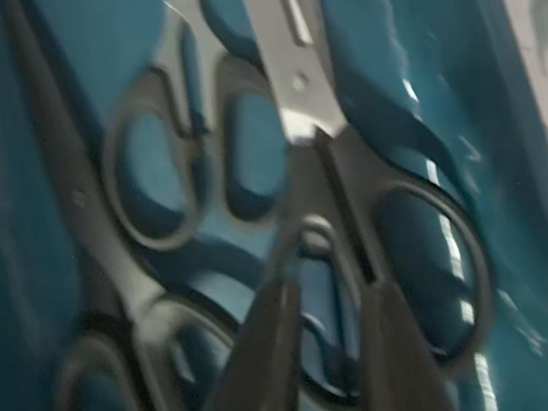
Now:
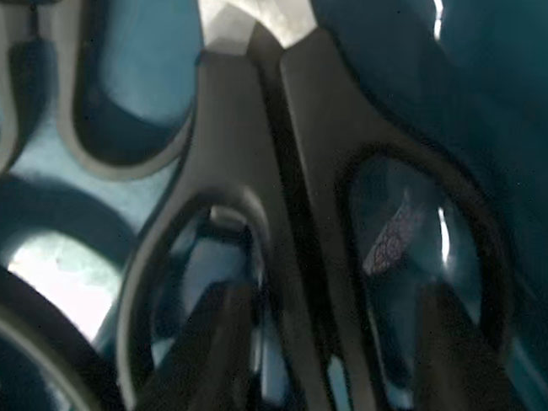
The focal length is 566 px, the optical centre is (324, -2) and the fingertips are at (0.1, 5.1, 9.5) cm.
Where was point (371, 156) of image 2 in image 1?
[390, 193]
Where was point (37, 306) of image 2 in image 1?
[216, 308]
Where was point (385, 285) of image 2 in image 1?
[416, 278]
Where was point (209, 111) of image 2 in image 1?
[295, 177]
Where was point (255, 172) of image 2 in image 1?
[323, 207]
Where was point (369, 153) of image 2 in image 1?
[388, 191]
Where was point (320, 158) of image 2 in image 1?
[360, 196]
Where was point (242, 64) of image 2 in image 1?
[310, 150]
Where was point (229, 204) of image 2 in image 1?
[313, 230]
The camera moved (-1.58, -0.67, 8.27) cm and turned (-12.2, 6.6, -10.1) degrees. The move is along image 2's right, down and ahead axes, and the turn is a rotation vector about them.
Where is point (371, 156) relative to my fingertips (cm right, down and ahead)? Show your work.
In image 1: (390, 193)
Lens distortion: small, but non-square pixels can throw off triangulation
Depth ≈ 10.5 cm
Right of the camera ≈ 0.9 cm
Down from the camera ≈ 2.7 cm
From the fingertips = (right, down, depth) - fingertips = (0.9, 2.7, 10.5) - (0.1, 5.1, 9.5) = (0.8, -2.4, 1.0) cm
Is that point where the fingertips would close? no
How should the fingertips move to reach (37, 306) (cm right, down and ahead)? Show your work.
In image 1: (216, 308)
Lens distortion: small, but non-square pixels can throw off triangulation
Depth ≈ 11.2 cm
Right of the camera ≈ -5.7 cm
Down from the camera ≈ 5.7 cm
From the fingertips = (right, down, depth) - fingertips = (-5.7, 5.7, 11.2) - (0.1, 5.1, 9.5) = (-5.8, 0.6, 1.7) cm
Is that point where the fingertips would close? no
